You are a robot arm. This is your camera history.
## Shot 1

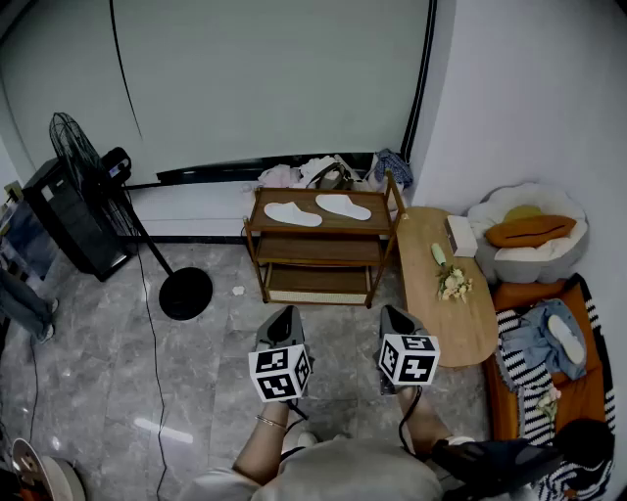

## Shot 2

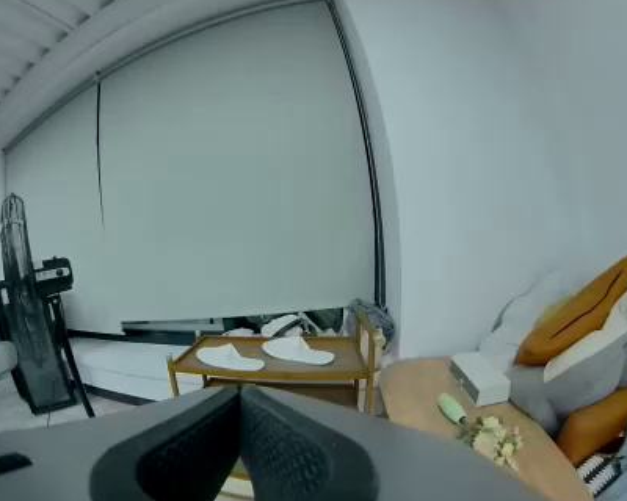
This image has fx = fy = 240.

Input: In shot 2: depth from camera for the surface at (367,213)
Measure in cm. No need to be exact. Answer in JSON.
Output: {"estimate_cm": 128}
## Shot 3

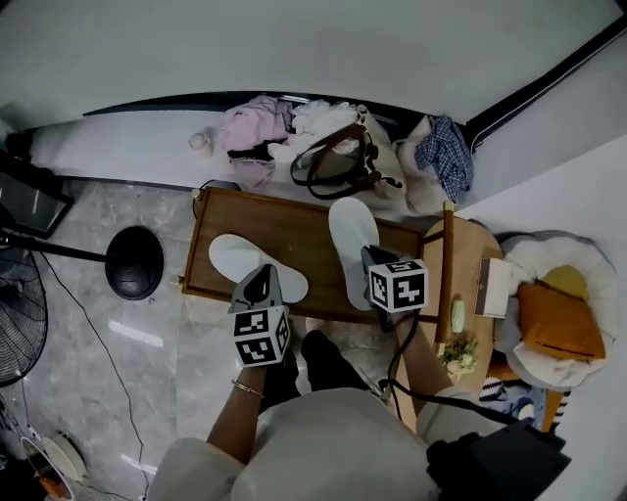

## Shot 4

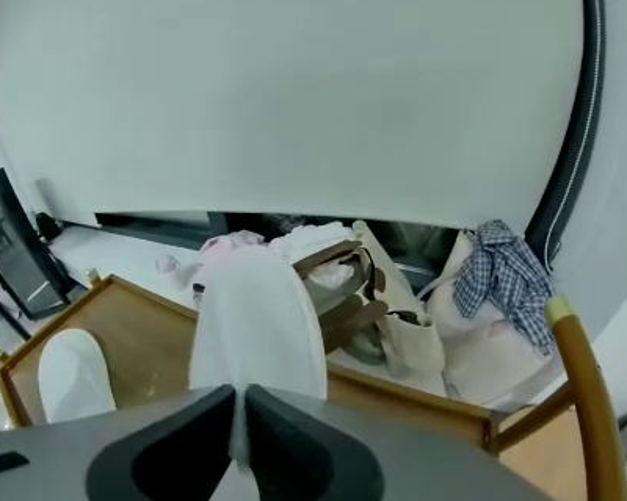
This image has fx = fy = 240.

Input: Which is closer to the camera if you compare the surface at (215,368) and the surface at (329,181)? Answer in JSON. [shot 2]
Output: {"estimate": "surface at (215,368)"}
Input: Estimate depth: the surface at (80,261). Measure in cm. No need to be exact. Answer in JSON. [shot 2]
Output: {"estimate_cm": 120}
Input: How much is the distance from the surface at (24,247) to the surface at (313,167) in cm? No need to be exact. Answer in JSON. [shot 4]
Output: {"estimate_cm": 169}
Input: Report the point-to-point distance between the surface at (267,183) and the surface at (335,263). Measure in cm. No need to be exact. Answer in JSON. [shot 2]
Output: {"estimate_cm": 56}
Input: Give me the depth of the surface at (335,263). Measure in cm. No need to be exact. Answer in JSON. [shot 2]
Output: {"estimate_cm": 130}
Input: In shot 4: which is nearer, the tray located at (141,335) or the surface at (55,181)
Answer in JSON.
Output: {"estimate": "tray located at (141,335)"}
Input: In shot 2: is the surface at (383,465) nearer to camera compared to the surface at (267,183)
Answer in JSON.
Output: {"estimate": true}
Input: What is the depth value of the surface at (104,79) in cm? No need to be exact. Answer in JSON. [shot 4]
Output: {"estimate_cm": 45}
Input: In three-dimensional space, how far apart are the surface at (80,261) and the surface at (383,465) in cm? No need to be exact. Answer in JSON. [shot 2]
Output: {"estimate_cm": 205}
